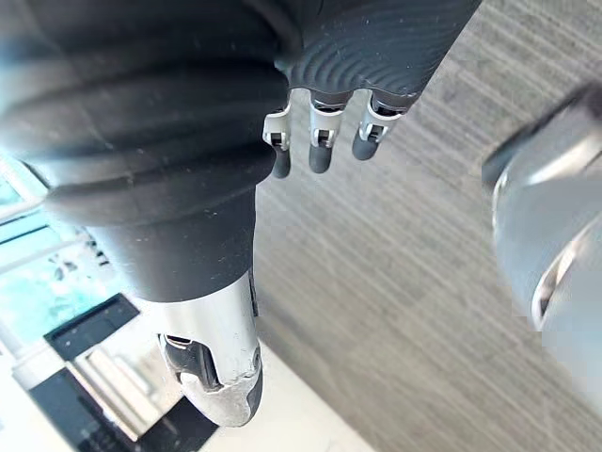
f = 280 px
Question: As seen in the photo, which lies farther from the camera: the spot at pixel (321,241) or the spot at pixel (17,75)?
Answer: the spot at pixel (321,241)

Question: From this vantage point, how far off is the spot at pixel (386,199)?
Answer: 27.9 inches

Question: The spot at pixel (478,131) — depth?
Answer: 20.9 inches

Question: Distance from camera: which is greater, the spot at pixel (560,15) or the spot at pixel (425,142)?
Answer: the spot at pixel (425,142)

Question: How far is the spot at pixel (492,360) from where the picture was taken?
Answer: 29.1 inches

